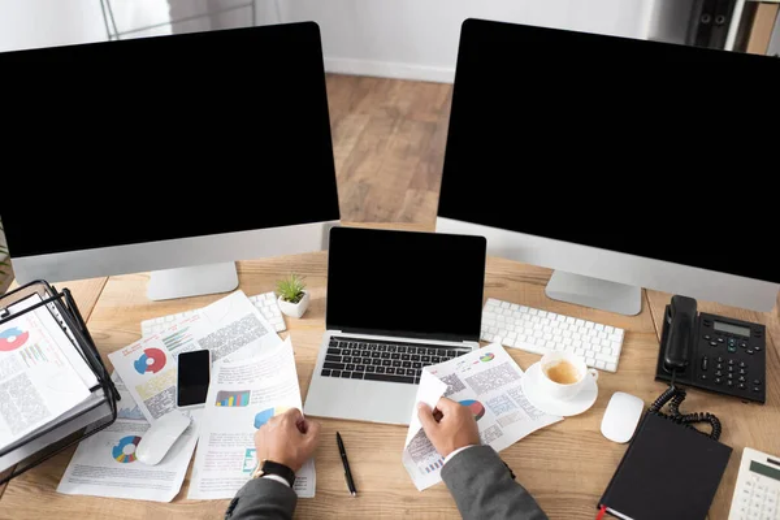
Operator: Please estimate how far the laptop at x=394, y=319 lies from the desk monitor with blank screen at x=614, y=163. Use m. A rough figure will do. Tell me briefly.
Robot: Best guess: 0.5 m.
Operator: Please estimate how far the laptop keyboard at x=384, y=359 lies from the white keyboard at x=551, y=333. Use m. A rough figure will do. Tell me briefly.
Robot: Best guess: 0.3 m.
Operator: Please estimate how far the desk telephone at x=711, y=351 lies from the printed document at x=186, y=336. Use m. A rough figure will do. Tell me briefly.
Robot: Best guess: 1.0 m.
